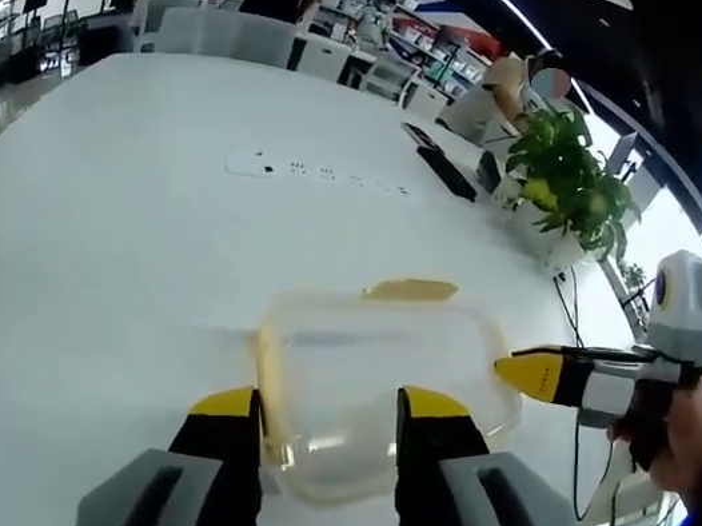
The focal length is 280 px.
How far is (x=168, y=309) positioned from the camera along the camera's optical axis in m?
0.168

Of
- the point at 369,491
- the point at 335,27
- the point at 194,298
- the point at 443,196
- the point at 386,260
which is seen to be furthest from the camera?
the point at 335,27

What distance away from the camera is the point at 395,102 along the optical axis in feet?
9.055

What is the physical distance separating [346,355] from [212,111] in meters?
0.407

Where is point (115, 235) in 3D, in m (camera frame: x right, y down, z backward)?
(-0.197, -0.023, -0.175)

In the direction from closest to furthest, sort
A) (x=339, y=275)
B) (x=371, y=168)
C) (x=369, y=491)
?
(x=369, y=491), (x=339, y=275), (x=371, y=168)

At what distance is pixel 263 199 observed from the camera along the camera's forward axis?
0.922 ft

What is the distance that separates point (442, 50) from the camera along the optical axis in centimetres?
319.1

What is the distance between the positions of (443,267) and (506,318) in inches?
4.84

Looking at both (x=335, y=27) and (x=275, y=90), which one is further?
(x=335, y=27)

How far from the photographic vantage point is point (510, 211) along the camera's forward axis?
613 mm

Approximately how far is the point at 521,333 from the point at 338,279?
284 mm

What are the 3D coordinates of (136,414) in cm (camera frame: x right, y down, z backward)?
(-12.7, 9.2, -11.4)

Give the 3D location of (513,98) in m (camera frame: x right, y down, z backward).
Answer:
(0.773, -0.760, -0.990)

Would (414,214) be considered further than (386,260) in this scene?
Yes

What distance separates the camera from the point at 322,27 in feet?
11.812

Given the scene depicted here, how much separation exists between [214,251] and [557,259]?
63.5cm

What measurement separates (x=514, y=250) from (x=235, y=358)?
0.544 m

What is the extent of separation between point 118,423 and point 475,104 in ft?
5.341

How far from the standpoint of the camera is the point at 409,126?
0.719m

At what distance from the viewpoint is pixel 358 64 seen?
2.377 meters

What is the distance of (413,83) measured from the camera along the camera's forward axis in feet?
8.712

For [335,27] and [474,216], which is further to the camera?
[335,27]
